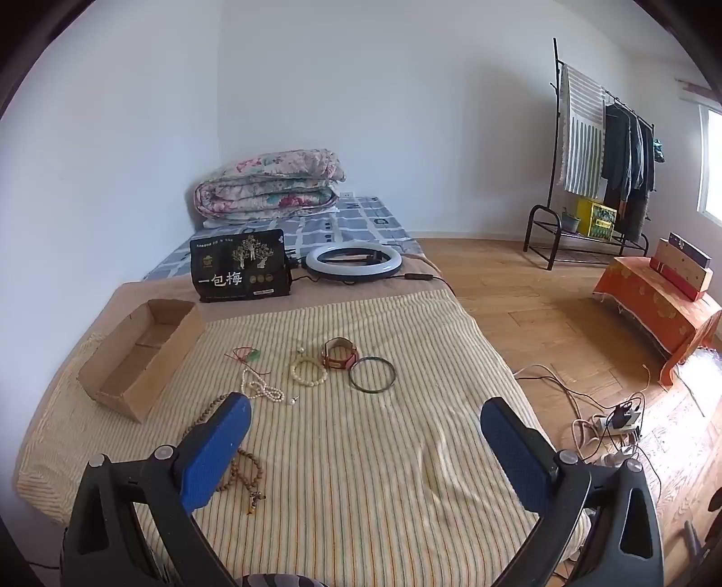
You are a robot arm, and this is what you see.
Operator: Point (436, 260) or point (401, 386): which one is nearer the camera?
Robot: Point (401, 386) is in front.
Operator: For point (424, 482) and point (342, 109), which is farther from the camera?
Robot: Point (342, 109) lies farther out.
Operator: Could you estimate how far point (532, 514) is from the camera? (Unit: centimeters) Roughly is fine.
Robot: Estimated at 21 centimeters.
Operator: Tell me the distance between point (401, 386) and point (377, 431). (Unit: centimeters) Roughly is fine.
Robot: My estimate is 9 centimeters.
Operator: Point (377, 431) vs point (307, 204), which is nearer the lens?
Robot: Closer: point (377, 431)
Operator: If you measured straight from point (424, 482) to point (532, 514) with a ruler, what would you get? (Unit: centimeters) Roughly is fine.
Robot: Estimated: 14 centimeters.
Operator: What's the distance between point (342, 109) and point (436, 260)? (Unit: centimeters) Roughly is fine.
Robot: Around 111 centimeters, point to point.
